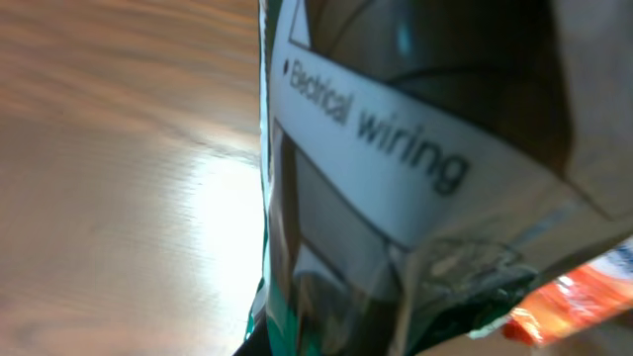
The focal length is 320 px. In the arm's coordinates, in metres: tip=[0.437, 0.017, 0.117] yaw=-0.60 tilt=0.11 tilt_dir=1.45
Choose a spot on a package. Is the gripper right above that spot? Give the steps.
Package: pixel (587, 296)
Spot straight below the gripper: (324, 166)
Error right in the picture ≈ 0.139 m
Error up in the picture ≈ -0.048 m
Picture right, in the arm's axes = (cos(yaw), sin(yaw)) = (cos(-0.60), sin(-0.60)) = (0.825, -0.565)
Picture up, in the arm's axes = (-sin(yaw), cos(yaw)) = (0.565, 0.825)
Move = error right × picture right + error up × picture up = 0.139 × (0.825, -0.565) + (-0.048) × (0.565, 0.825) = (0.088, -0.118) m
New position = tip + move = (0.437, 0.017) + (0.088, -0.118) = (0.525, -0.101) m
Length of the move = √(0.088² + (-0.118)²) = 0.147 m
Lined up (within 0.02 m)? 0.147 ≥ 0.02, so no
